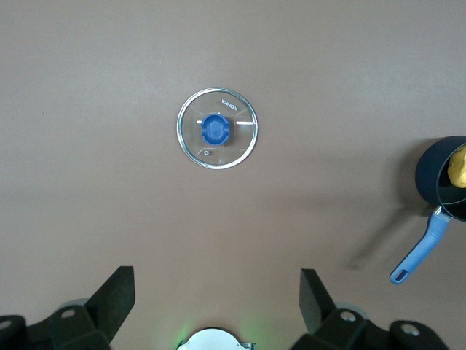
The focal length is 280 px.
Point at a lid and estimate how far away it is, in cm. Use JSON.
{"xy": [217, 120], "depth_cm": 54.9}
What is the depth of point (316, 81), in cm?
58.3
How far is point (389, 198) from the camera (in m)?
0.629
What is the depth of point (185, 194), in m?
0.641
